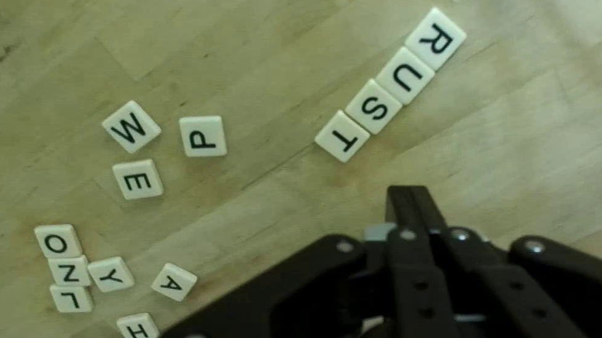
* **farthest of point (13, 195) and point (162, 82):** Point (13, 195).
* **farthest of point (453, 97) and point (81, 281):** Point (81, 281).
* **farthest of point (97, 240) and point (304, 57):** Point (97, 240).
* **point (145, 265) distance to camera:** 9.7 in.
